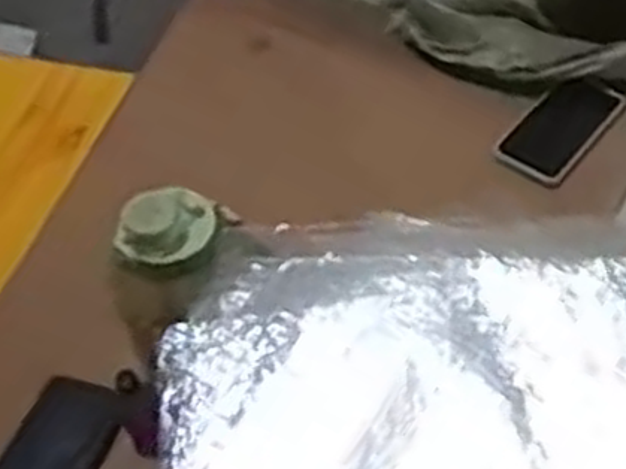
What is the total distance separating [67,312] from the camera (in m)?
1.068

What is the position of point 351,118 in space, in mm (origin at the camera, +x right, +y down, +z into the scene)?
(44, -125, 1185)

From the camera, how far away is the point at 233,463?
698 mm

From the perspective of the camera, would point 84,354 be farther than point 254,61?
No

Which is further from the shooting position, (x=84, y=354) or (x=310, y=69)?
(x=310, y=69)

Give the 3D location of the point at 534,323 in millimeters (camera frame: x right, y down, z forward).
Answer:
(149, 60, 719)

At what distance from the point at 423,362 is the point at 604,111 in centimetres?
59.9

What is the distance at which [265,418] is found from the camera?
2.339ft

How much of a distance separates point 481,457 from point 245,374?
16.2cm

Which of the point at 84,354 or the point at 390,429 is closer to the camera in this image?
the point at 390,429

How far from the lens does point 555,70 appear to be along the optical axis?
1.228 m

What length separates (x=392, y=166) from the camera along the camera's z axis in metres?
1.172

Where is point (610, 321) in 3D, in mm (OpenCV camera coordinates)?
(200, 60, 711)

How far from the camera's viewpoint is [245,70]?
46.17 inches

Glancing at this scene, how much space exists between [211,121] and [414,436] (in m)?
0.542

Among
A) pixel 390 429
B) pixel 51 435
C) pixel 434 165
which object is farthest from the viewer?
pixel 434 165

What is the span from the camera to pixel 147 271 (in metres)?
0.882

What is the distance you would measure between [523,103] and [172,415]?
673mm

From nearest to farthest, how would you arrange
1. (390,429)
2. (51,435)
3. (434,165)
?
(390,429) → (51,435) → (434,165)

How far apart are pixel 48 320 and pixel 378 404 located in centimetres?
45.8

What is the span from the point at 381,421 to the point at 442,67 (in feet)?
2.213

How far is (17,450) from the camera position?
991mm

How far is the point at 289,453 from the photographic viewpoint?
2.287ft
